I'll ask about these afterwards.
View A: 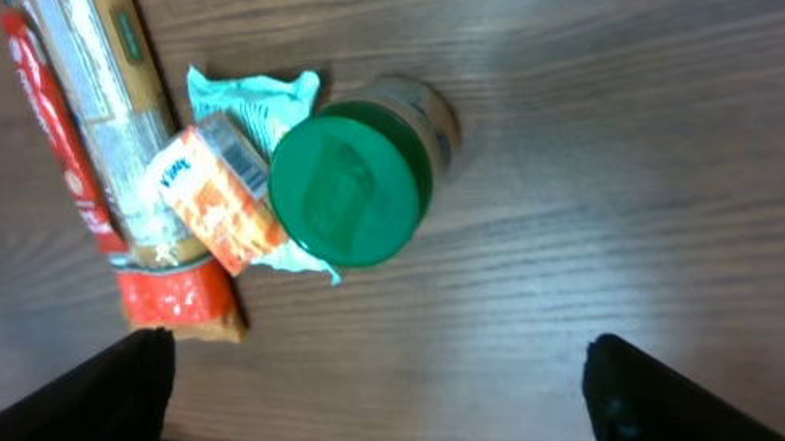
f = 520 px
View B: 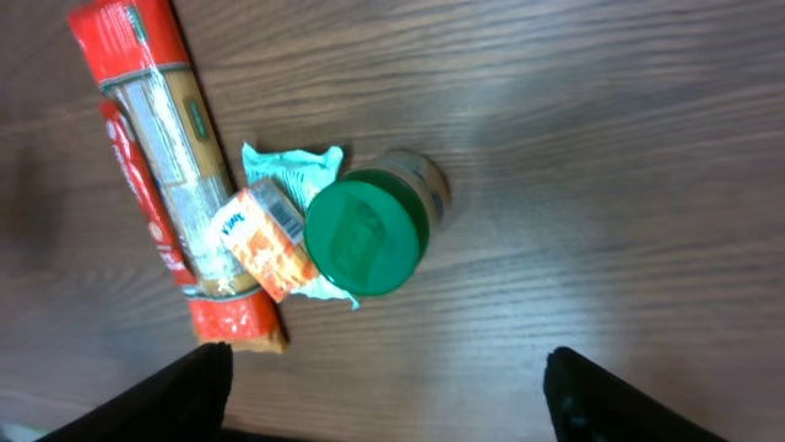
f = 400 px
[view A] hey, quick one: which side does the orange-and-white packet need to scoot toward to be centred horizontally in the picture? right
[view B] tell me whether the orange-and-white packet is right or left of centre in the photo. left
